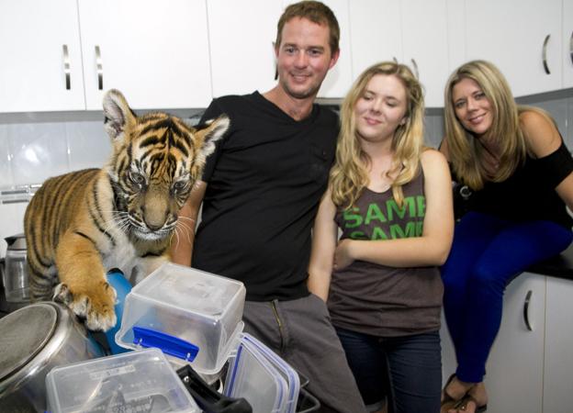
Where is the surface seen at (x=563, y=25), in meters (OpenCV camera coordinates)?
(1.61, -1.05, 2.29)

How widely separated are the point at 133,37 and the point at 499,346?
2.16 m

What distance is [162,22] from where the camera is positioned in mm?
1816

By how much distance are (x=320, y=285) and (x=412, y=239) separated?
0.34 meters

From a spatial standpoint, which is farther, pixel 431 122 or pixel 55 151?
pixel 431 122

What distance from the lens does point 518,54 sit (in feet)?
7.94

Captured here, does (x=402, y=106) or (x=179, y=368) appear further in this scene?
(x=402, y=106)

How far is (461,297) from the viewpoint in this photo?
5.49 feet

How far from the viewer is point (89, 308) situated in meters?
0.68

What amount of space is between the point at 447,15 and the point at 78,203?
7.81 feet

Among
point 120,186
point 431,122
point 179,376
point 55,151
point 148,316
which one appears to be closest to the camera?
point 179,376

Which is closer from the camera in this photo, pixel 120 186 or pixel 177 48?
pixel 120 186

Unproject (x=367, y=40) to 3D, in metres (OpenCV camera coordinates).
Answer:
(0.46, -0.94, 2.25)

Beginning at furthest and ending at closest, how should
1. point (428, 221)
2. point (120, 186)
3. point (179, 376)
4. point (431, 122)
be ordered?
point (431, 122)
point (428, 221)
point (120, 186)
point (179, 376)

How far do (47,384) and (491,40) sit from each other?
9.17 ft

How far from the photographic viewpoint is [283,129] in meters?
1.27

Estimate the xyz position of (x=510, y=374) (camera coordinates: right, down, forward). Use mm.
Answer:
(995, 750, 1756)

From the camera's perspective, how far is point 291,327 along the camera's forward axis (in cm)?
116

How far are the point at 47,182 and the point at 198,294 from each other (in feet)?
2.56

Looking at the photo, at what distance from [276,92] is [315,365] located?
89 centimetres

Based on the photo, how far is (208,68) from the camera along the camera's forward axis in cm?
192

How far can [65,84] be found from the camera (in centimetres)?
168

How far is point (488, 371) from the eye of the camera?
6.01 feet
